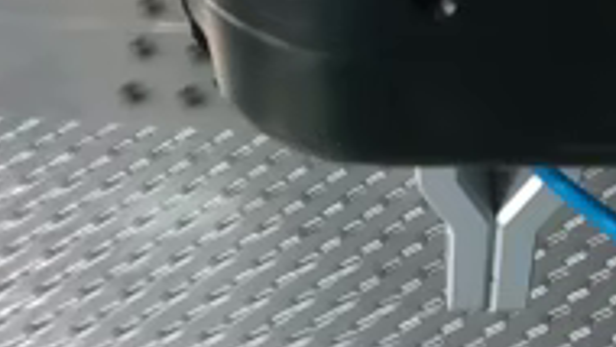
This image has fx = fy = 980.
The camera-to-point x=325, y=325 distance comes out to 459 mm.
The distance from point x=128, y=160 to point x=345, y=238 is 120 mm.
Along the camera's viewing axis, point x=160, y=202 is 502 mm out.
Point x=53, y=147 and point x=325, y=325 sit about 173 mm from each other.
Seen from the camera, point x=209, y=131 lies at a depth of 521 mm.
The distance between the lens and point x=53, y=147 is 523 mm.
